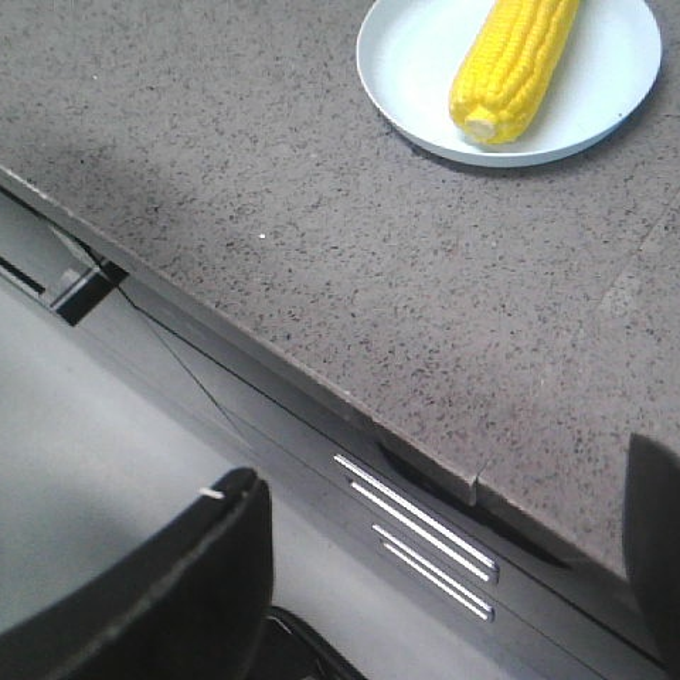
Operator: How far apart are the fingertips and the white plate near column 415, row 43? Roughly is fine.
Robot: 402 millimeters.
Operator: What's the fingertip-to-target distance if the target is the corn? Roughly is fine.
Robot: 302 millimeters.
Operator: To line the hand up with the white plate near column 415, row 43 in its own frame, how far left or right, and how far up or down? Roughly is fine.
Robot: 20 millimeters left, then 82 millimeters up.
